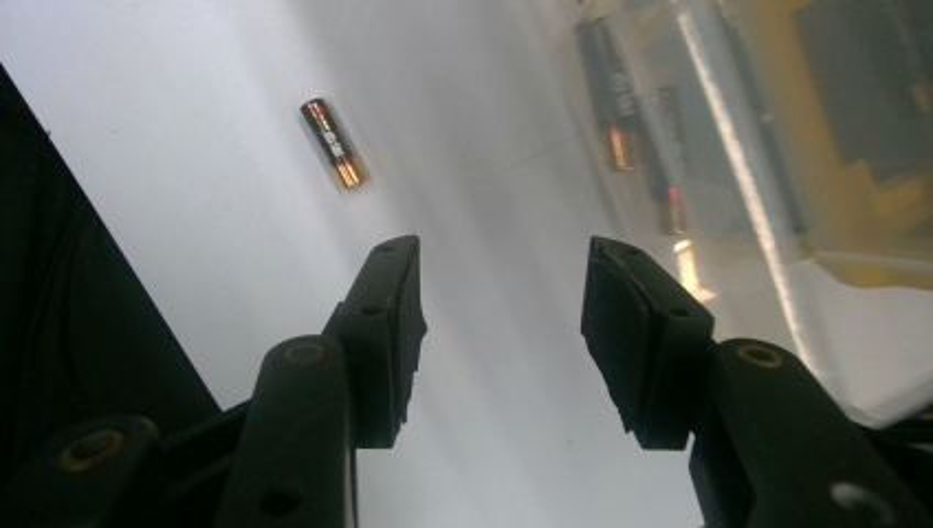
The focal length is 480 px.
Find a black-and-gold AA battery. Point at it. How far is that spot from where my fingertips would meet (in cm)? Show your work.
Where the fingertips would meet: at (503, 291), depth ≈ 11.2 cm
Black-and-gold AA battery: at (342, 157), depth ≈ 25.6 cm
Forward = object depth - fingertip depth = 25.6 - 11.2 = 14.4 cm
Right of the fingertips ≈ -7.5 cm
Down from the fingertips ≈ -6.4 cm
Distance = √(forward² + right² + down²) = √(14.4² + (-7.5)² + (-6.4)²) = 17.5 cm
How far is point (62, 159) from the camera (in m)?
0.25
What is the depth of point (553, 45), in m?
0.28
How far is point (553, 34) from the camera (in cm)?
28.0
